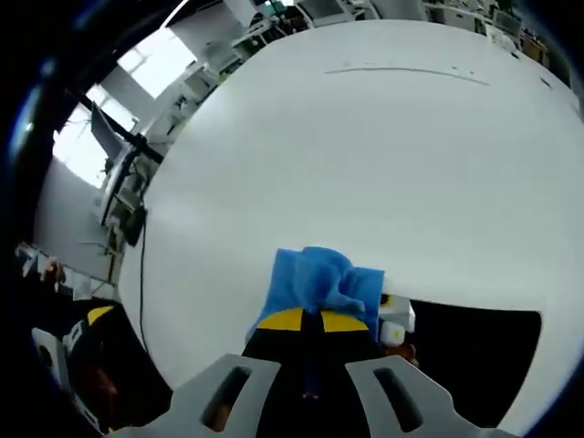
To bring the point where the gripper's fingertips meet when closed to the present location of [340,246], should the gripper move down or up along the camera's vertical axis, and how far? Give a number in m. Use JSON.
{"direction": "up", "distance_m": 0.037}

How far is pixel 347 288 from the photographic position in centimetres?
10.4

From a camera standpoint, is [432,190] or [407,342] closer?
[407,342]

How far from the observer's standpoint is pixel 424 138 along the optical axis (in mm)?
151

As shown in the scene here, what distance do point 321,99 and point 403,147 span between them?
14.5cm

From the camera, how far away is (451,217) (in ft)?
0.389

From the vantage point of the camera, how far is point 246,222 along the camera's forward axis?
7.64 inches

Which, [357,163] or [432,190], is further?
[357,163]

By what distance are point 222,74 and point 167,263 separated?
3312 millimetres

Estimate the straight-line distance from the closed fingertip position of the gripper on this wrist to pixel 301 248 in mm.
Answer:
49

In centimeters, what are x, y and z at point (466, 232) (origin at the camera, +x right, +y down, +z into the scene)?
(12.5, 0.7, 10.9)

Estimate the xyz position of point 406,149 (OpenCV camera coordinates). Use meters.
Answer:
(0.097, -0.071, 0.154)

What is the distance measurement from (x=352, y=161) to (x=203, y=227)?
0.194 m

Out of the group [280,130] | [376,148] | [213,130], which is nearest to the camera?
[376,148]

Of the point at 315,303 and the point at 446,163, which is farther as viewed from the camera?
the point at 446,163

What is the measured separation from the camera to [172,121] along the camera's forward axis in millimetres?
3231

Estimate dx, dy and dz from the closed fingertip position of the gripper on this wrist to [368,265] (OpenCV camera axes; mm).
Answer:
(35, -25, 6)

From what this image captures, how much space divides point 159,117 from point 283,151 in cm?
488.7

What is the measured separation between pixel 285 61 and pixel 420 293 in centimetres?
56.1

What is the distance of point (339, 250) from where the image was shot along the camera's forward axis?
14.6 centimetres

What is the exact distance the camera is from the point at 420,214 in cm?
13.0

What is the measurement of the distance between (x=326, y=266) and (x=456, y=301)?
0.100 metres

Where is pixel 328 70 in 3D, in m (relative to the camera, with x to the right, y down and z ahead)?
(0.043, -0.279, 0.267)

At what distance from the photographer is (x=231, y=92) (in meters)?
0.410

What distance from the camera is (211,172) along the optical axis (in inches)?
10.38

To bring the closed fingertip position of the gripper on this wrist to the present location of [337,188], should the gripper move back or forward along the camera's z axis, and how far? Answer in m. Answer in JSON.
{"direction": "forward", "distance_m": 0.040}

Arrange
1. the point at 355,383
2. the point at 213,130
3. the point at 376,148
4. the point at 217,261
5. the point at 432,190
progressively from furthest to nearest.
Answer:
the point at 213,130 > the point at 217,261 > the point at 376,148 > the point at 432,190 > the point at 355,383
